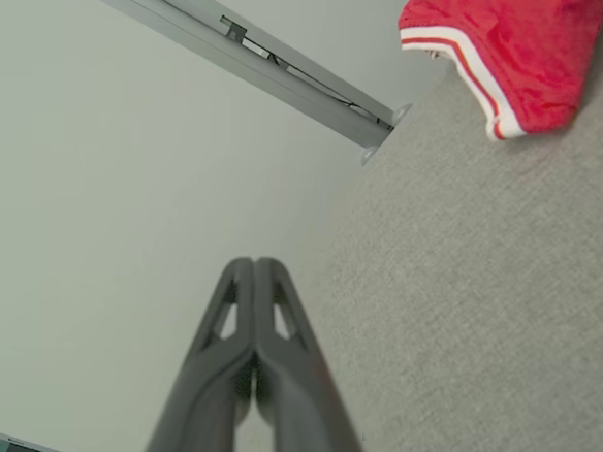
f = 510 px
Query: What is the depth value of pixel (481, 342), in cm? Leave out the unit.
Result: 21.6
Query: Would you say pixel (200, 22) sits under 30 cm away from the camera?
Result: no
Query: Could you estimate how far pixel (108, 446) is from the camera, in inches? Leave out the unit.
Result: 44.2
